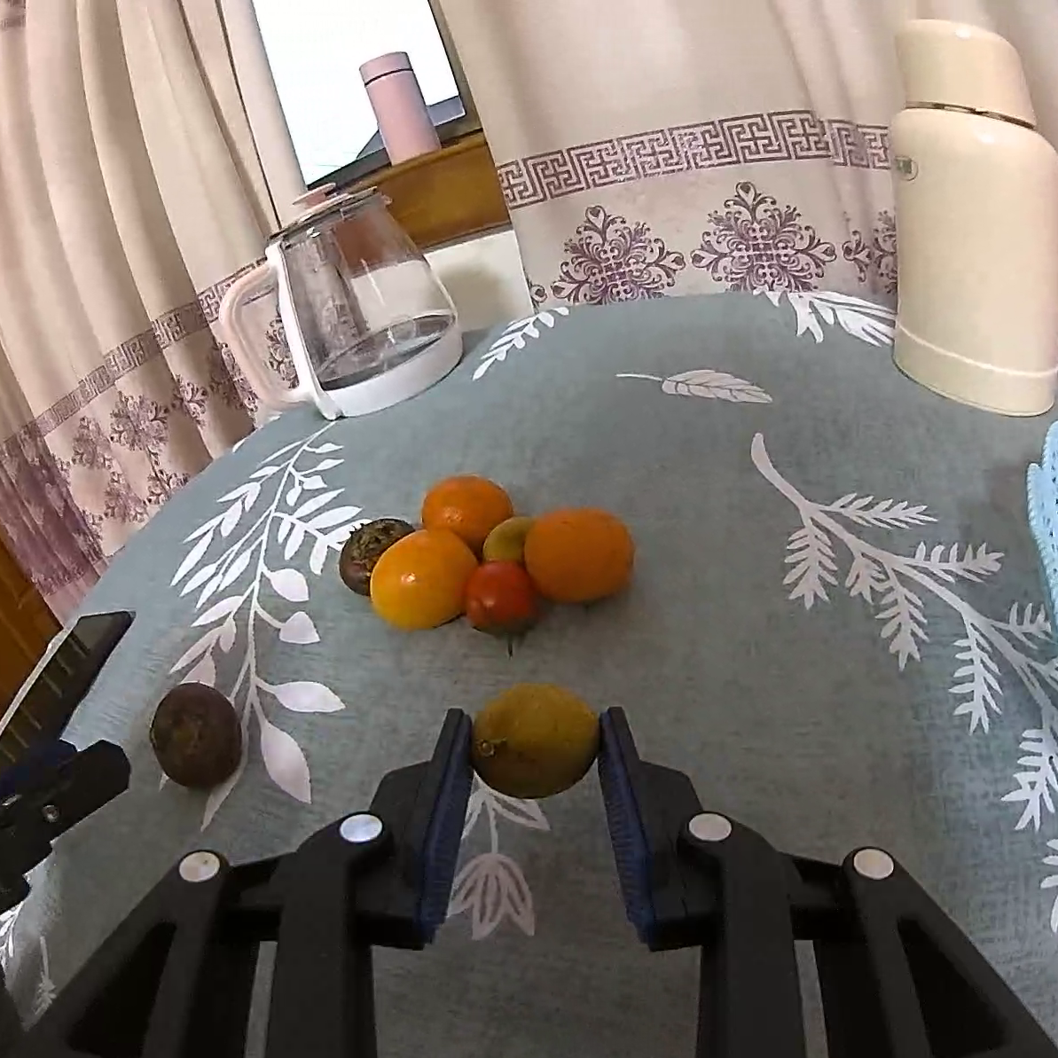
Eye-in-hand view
Which direction should the small yellow fruit at pixel 537,738 be pushed, away from the camera or toward the camera, so it ends up the same distance from the lens as the small red fruit at pixel 503,602? away from the camera
Reading the picture upward from its lower edge, which comes last, the orange fruit at pixel 576,550 or the small yellow fruit at pixel 537,738? the orange fruit
If the small red fruit at pixel 503,602 were perfectly sharp in this shot, would any blur on the small yellow fruit at pixel 537,738 come from it being behind the focus or in front of the focus? in front of the focus
Discarding the one that sits higher in the picture, which of the small yellow fruit at pixel 537,738 or the orange fruit at pixel 576,550 is kept? the small yellow fruit
